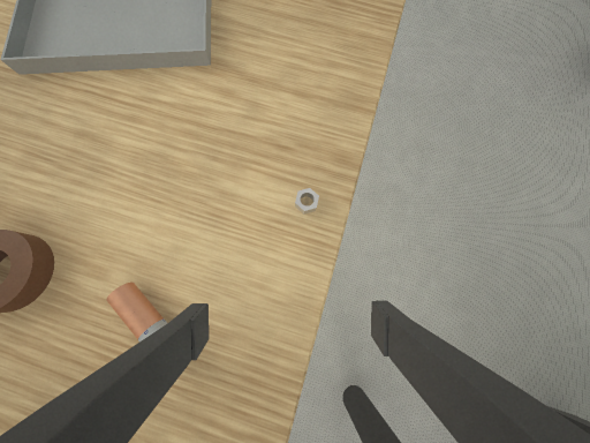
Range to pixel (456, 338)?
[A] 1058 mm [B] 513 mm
A
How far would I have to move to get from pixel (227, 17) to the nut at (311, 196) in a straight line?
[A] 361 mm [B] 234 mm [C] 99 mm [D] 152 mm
B
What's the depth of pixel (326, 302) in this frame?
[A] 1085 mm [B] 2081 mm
A
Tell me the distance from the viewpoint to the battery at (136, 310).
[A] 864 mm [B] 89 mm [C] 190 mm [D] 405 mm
C
